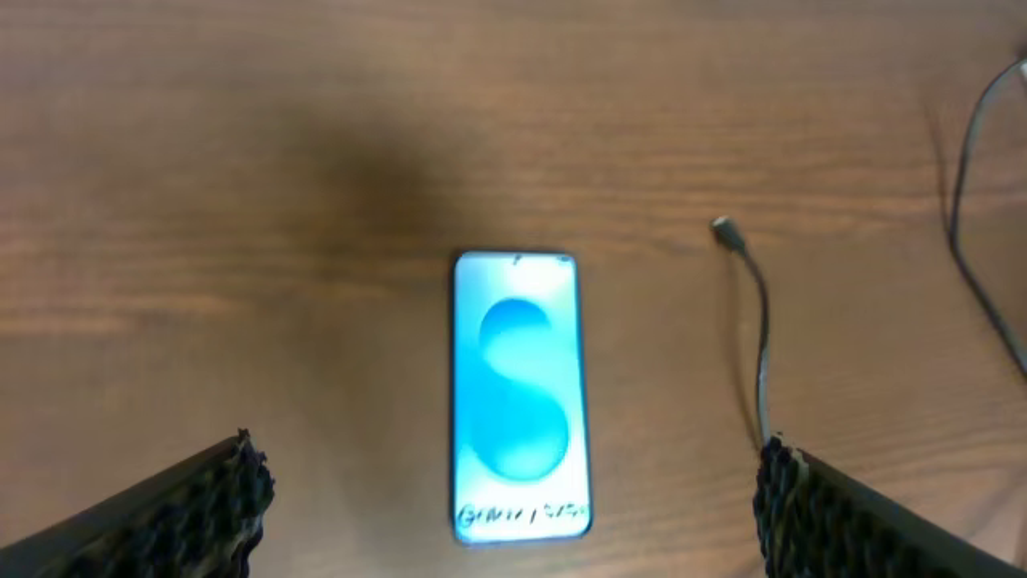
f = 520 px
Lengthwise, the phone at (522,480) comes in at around 0.159 meters.
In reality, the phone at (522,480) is 0.075 meters wide.
